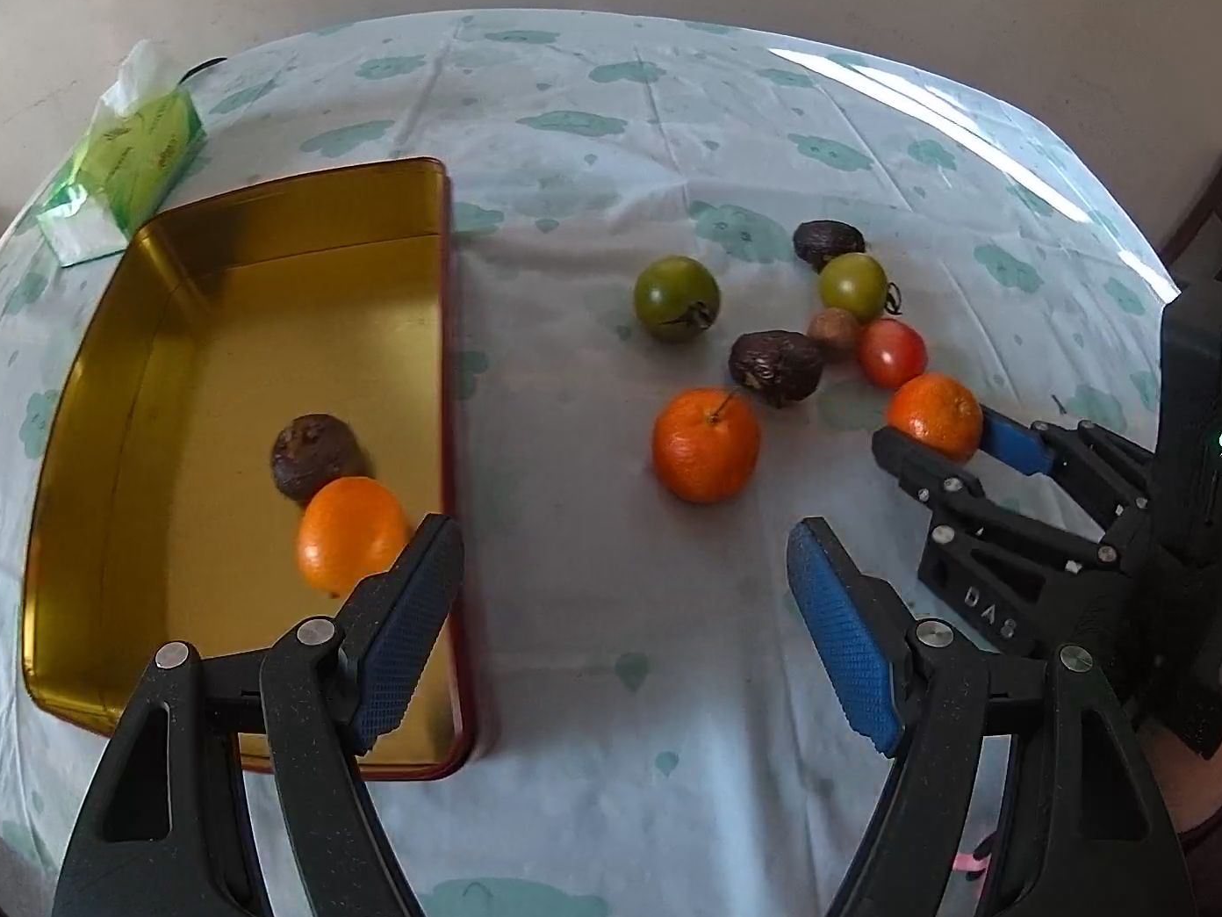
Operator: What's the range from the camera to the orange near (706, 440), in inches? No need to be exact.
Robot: 7 in
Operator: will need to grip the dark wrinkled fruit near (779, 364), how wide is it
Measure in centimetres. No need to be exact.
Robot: 4 cm
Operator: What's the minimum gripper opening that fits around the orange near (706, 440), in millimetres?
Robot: 37 mm
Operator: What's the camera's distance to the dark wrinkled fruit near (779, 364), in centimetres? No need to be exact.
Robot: 20 cm
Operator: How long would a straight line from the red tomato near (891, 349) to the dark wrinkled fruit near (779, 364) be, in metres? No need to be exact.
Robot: 0.06 m
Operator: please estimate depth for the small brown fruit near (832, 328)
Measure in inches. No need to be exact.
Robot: 9 in
